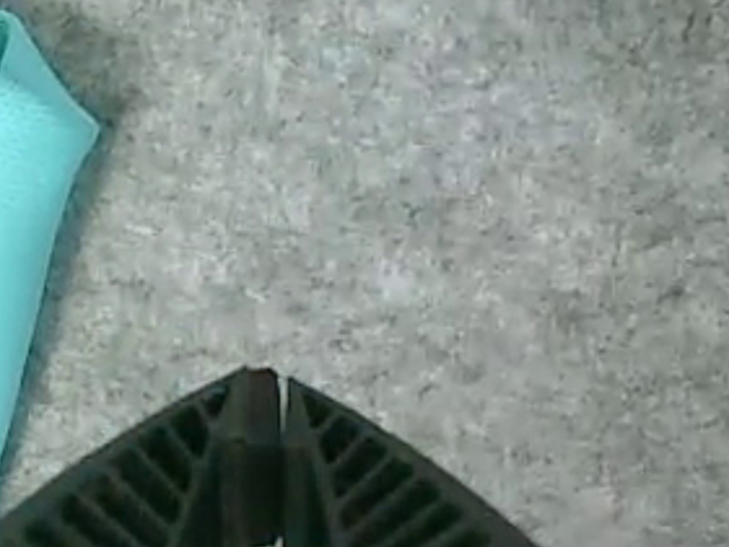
### What's the range from the camera to the spot at pixel (32, 270)?
A. 0.31 m
B. 0.21 m
B

### The spot at pixel (426, 530) or the spot at pixel (489, 366), which one's closer?
A. the spot at pixel (426, 530)
B. the spot at pixel (489, 366)
A

### Estimate the distance between the camera and the spot at pixel (706, 208).
A. 0.10 m
B. 0.05 m
C. 0.21 m
D. 0.45 m
C

